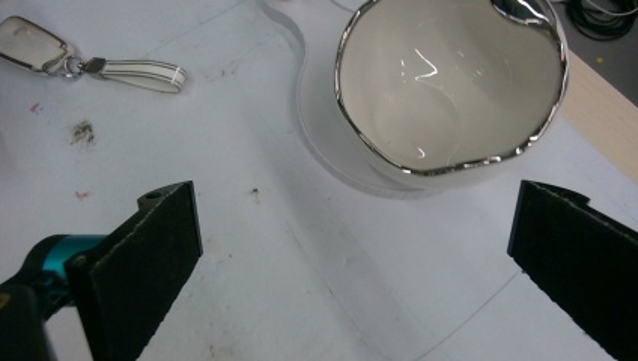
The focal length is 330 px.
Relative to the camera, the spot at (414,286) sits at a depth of 9 in.
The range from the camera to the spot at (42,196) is 10 in.
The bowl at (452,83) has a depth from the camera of 10 in.
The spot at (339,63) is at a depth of 8 in.
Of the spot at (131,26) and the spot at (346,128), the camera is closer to the spot at (346,128).
